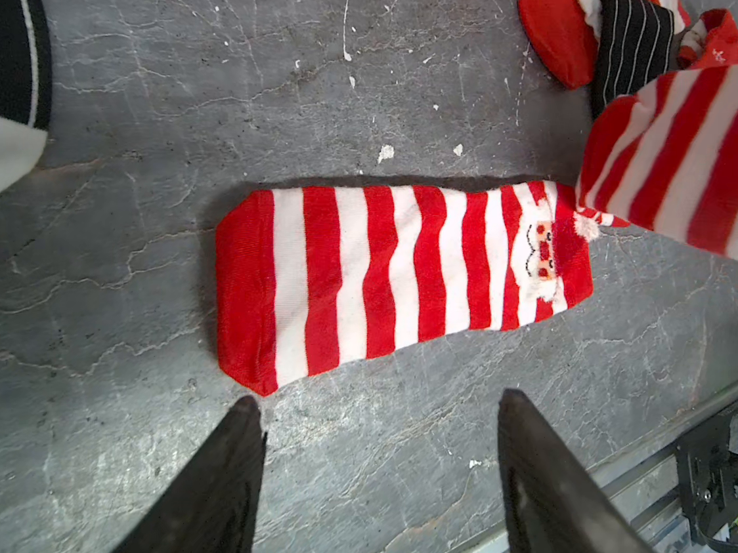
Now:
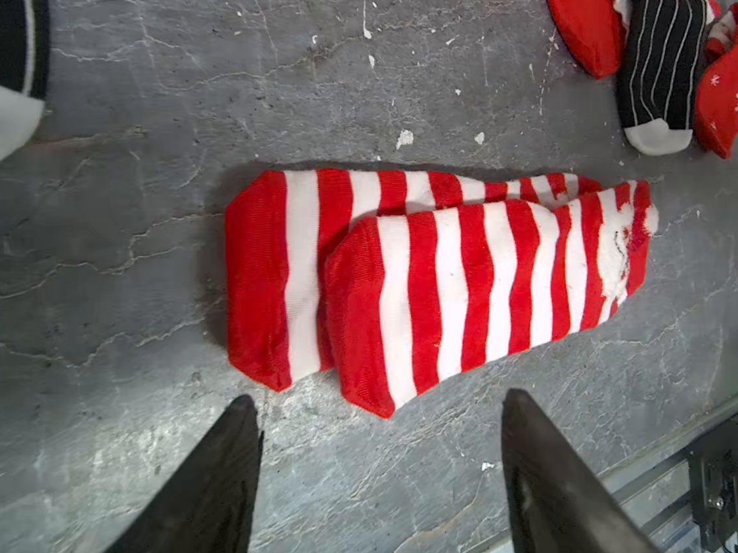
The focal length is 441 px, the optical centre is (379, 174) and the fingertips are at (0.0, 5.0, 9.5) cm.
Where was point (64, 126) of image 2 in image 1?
[66, 153]
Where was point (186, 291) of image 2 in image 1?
[181, 302]
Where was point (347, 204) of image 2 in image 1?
[332, 219]
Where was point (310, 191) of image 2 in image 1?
[296, 208]
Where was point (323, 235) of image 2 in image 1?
[310, 248]
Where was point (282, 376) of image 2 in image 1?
[268, 383]
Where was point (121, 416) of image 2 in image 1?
[122, 421]
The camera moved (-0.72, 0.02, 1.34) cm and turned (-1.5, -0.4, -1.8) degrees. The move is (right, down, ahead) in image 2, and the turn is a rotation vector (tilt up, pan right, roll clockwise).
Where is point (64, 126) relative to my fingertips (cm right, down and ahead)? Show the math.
Match in image 1: (66, 153)
Lens distortion: small
Without the rotation = (66, 153) rotated by (1.5, 0.4, 1.8) degrees = (71, 132)
Shift in x = 71 - 64 = 7 px, too small to triangulate
Depth by eye ~ 14.5 cm
Right of the camera = (x - centre x) * depth / focal length = (64 - 379) * 14.5 / 441 = -10.4 cm
Down from the camera = (y - centre y) * depth / focal length = (126 - 174) * 14.5 / 441 = -1.6 cm
From the fingertips = (right, down, depth) - fingertips = (-10.4, -1.6, 14.5) - (0.0, 5.0, 9.5) = (-10.4, -6.6, 5.0) cm
Between the fingers? no
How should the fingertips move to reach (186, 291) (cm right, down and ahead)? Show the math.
Match in image 1: (181, 302)
Lens distortion: small
Without the rotation = (181, 302) rotated by (1.5, 0.4, 1.8) degrees = (182, 283)
Shift in y = 283 - 291 = -8 px, too small to triangulate
Depth by eye ~ 16.0 cm
Right of the camera ~ -7.0 cm
Down from the camera ~ 4.0 cm
From the fingertips = (right, down, depth) - fingertips = (-7.0, 4.0, 16.0) - (0.0, 5.0, 9.5) = (-7.0, -1.0, 6.5) cm
Between the fingers? no
